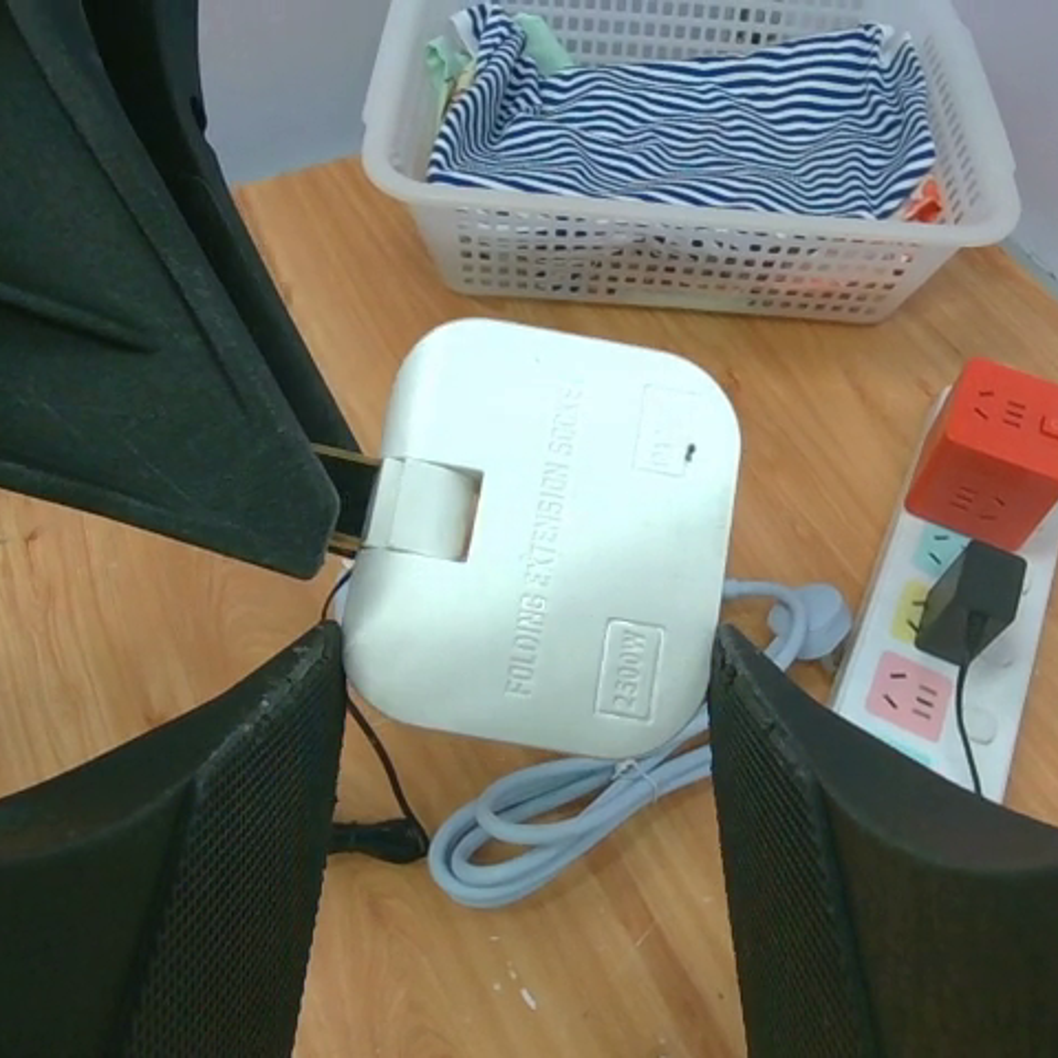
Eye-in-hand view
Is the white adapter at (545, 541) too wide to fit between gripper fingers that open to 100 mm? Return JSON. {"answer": false}
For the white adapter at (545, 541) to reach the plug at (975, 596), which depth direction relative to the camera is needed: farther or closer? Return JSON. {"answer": "farther"}
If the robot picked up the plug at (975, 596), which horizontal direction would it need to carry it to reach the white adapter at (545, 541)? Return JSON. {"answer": "left"}
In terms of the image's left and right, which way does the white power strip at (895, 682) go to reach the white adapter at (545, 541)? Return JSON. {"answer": "left"}
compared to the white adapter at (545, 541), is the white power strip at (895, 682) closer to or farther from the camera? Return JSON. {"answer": "farther"}
